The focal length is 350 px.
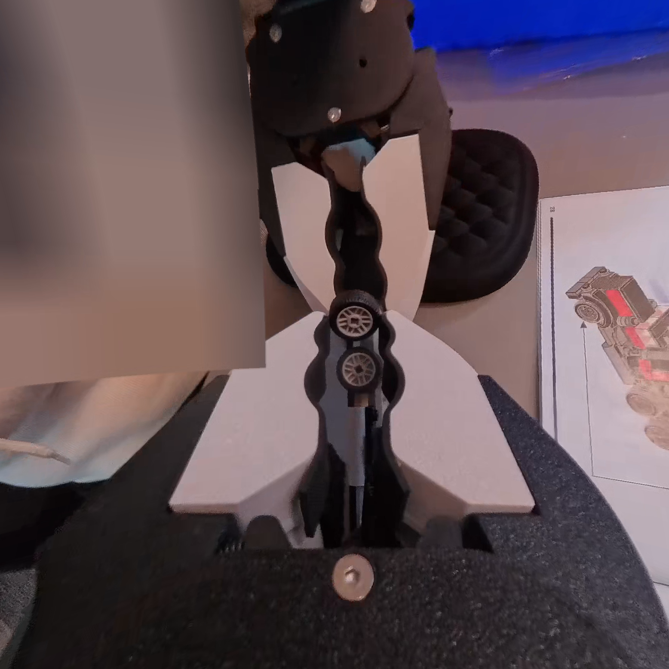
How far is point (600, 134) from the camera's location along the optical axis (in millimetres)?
208

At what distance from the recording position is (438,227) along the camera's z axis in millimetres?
208

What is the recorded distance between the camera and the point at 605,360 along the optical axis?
163 mm

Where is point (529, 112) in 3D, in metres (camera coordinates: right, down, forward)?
(0.139, -0.156, 0.235)

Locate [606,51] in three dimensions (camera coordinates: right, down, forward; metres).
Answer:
(0.188, -0.195, 0.226)

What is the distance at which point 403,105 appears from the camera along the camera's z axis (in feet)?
0.477

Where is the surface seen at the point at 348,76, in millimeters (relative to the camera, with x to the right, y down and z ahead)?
(7, -108, 146)

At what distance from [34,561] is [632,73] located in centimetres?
67.9

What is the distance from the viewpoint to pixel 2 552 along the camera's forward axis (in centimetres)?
36.5

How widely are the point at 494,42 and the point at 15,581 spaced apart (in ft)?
5.899

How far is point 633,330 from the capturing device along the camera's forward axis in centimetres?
16.3

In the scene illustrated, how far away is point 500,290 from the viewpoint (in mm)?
198

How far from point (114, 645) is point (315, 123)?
170 millimetres

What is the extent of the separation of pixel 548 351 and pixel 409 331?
10.9cm

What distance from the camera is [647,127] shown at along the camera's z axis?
0.197 metres

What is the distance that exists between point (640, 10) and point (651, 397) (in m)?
0.251

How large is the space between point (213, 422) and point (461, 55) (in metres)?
0.348

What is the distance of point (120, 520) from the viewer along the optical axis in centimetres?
6.3
